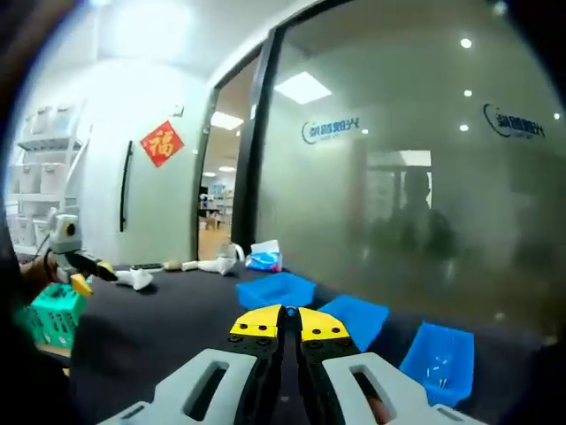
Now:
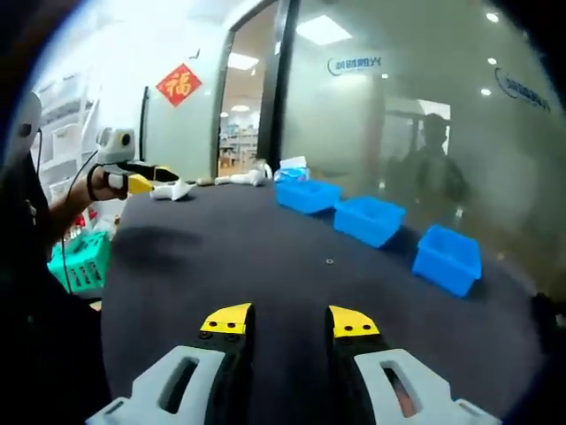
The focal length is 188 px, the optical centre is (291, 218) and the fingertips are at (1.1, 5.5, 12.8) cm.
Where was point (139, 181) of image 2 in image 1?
[78, 282]
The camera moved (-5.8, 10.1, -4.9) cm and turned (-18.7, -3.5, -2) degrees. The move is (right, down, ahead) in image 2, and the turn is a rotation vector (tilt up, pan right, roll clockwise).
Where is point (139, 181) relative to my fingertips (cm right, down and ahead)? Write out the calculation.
In image 1: (78, 282)
Lens distortion: too large to triangulate
Depth by eye ≈ 20.2 cm
Right of the camera ≈ -22.2 cm
Down from the camera ≈ -5.5 cm
From the fingertips = (right, down, depth) - fingertips = (-22.2, -5.5, 20.2) - (1.1, 5.5, 12.8) = (-23.3, -11.0, 7.4) cm
If I closed now, would that point be between the fingertips? no
